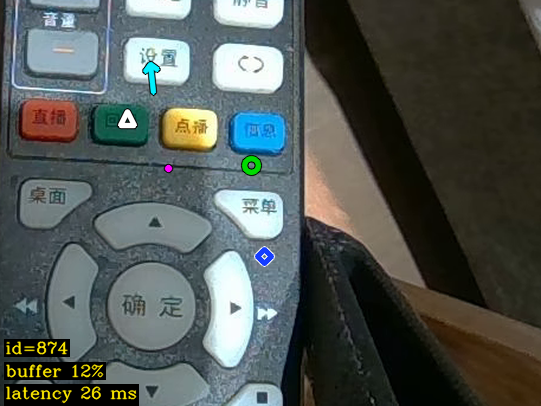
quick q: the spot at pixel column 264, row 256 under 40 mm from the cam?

no

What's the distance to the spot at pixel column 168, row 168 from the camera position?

91 mm

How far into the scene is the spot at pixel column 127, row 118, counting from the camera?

90 mm

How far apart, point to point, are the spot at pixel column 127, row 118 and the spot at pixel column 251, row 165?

16 mm

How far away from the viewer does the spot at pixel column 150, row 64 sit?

92 mm

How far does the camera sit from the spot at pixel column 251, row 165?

95 mm

